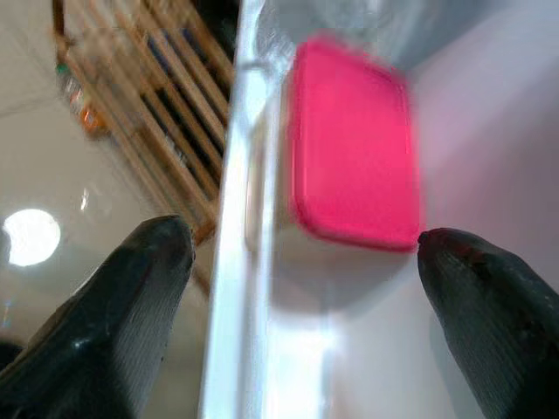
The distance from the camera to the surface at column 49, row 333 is 5.8 centimeters.
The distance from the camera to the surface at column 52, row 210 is 71.4 centimeters.
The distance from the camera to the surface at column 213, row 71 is 50.7 centimeters.
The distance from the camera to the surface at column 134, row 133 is 79.6 centimeters.
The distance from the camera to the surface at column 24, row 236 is 68.1 centimeters.
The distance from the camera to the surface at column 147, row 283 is 6.9 centimeters.
